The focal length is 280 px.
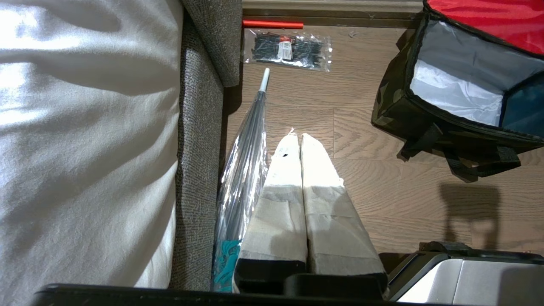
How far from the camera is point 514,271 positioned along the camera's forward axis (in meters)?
0.428

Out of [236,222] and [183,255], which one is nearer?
[183,255]

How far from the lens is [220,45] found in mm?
412

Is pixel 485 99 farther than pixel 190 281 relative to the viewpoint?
Yes

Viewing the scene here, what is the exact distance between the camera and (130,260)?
0.221 metres

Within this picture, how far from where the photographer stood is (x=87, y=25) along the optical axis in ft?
0.593

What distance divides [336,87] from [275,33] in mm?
211

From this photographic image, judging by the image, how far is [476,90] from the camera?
27.21 inches

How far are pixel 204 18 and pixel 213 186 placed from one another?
0.275 meters

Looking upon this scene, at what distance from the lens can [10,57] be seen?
142mm

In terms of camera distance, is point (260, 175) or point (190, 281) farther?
point (260, 175)

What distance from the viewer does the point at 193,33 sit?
14.38 inches

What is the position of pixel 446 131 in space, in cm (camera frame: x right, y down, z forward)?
(35.7, -5.2, 55.8)

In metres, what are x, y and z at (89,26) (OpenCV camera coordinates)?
(-0.123, -0.088, 0.182)

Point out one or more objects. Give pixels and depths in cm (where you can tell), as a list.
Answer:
- red stick (272, 24): 70.7 cm
- clear umbrella (245, 162)
- grey sofa (199, 169): 39.6 cm

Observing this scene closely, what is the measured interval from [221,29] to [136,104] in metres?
0.221

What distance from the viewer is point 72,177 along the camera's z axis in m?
0.170

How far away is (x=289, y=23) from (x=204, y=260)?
0.599m
